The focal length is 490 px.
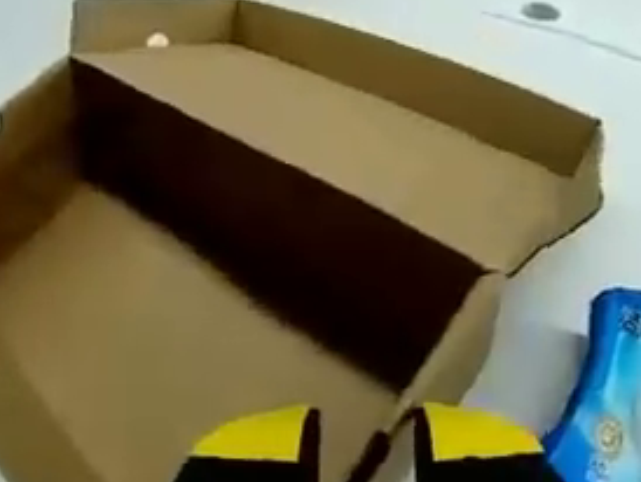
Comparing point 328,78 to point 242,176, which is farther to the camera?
point 328,78

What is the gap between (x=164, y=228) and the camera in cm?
28.5

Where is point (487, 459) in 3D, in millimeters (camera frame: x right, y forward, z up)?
(31, 84, -42)

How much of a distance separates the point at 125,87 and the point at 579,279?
0.279 meters

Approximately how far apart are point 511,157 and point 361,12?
26.5 cm

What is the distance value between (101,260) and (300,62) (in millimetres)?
201

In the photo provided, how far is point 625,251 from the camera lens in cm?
24.0

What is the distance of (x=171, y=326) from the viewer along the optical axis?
0.241 meters

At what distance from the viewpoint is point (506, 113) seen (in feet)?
0.845

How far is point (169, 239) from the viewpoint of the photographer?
278 mm

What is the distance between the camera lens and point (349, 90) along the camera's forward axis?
12.72 inches

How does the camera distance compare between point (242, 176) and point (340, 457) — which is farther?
point (242, 176)

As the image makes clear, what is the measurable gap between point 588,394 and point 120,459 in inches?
7.83

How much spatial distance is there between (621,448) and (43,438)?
0.239 metres

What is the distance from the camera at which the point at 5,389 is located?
0.663ft

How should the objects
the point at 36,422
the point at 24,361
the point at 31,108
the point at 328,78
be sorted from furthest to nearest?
the point at 328,78 > the point at 31,108 > the point at 24,361 > the point at 36,422

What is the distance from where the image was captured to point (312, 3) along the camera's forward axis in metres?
0.465

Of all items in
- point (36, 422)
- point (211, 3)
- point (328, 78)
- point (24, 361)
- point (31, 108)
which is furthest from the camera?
point (211, 3)

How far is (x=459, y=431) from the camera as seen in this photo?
0.311 feet

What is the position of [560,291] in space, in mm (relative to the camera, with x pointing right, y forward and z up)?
(124, 234, -28)

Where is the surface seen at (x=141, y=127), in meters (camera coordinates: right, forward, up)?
(-0.108, 0.276, 0.066)

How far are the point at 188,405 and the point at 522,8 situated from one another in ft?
1.476

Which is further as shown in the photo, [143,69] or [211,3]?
[211,3]
